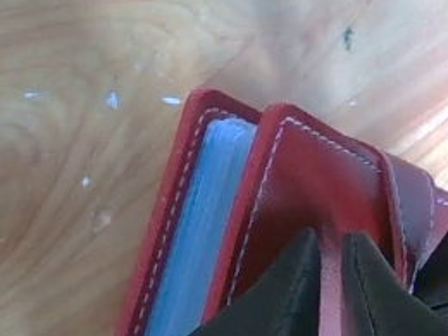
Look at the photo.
If you measured straight from point <204, 288> to point <255, 293> with a ruler, what would you get? Tell me briefly.
The distance from point <204, 288> to point <255, 293> is 0.045m.
Depth reading at point <204, 288>? Tell me briefly.
The z-distance from the camera to point <204, 288> is 0.151m.
For my depth test, please say which of point <255, 293> and point <435, 106> is the farther object. Tell me briefly.
Seen from the camera, of point <255, 293> and point <435, 106> the further one is point <435, 106>.
From where this photo was taken, how far away is point <78, 164>? Tell me briefly.
In this image, the depth of point <78, 164> is roughly 0.143m.
What's the depth of point <176, 17> in this frame? Tell me briefly.
The estimated depth of point <176, 17> from the camera is 0.153m.
